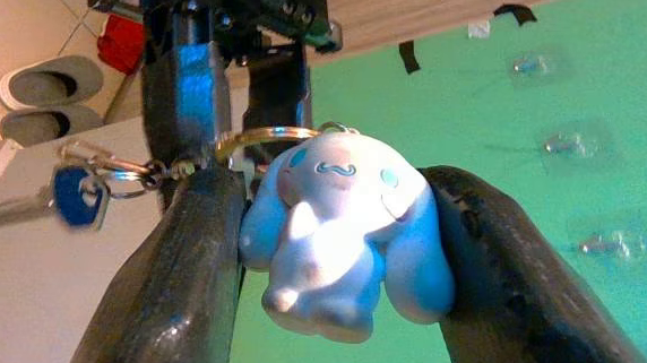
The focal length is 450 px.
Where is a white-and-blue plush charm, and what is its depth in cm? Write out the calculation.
Position in the image: (336, 230)
Opposite edges: (313, 140), (368, 338)
Apparent span = √((368 − 313)² + (338 − 140)²) = 205 px
Physical span ≈ 3.7 cm
Distance = focal length × physical span ÷ apparent span = 450 × 3.7 ÷ 205 = 8.1 cm
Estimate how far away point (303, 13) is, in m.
0.14
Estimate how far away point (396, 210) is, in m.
0.08
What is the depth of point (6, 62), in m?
0.94
